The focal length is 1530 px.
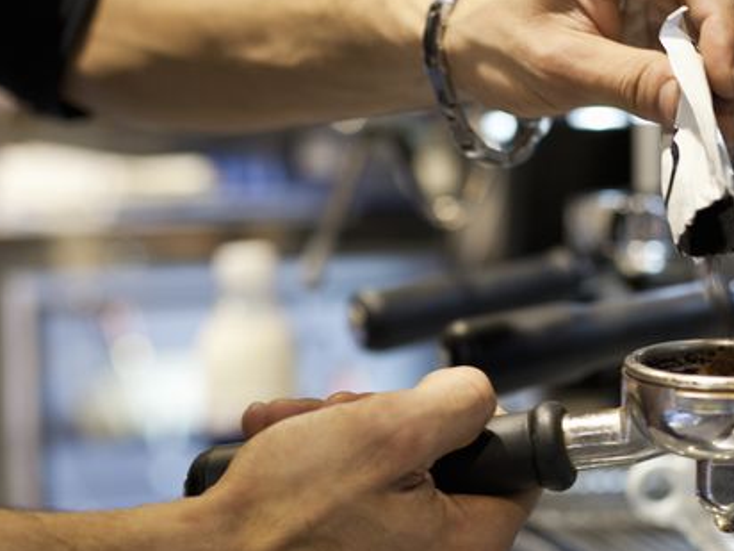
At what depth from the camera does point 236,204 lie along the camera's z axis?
2.46m

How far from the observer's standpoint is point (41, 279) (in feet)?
7.41

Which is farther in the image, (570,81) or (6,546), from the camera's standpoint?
(570,81)

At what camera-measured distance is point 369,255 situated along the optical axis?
2345 mm

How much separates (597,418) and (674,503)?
336 mm

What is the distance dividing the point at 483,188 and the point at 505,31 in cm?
72

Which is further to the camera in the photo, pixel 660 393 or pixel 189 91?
pixel 189 91

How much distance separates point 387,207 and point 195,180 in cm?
34

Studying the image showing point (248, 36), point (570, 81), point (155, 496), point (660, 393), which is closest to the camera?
point (660, 393)

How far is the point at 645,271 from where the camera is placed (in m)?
1.08

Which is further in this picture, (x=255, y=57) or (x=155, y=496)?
(x=155, y=496)

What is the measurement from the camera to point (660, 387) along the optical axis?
0.56 metres

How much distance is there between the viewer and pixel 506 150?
923 mm

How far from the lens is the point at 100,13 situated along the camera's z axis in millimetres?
1162

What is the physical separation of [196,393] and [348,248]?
0.32m

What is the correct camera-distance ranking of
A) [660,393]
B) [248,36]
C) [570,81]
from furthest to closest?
[248,36], [570,81], [660,393]

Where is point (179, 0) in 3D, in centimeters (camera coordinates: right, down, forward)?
(-14, -20, 111)

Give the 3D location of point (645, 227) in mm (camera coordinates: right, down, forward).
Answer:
(194, -34, 1061)

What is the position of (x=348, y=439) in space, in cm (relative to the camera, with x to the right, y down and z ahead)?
(-1, 7, 61)

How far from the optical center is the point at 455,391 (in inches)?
24.2

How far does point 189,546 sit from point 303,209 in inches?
70.9

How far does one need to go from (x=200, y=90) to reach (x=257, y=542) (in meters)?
0.57

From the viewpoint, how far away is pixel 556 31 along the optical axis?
783 millimetres
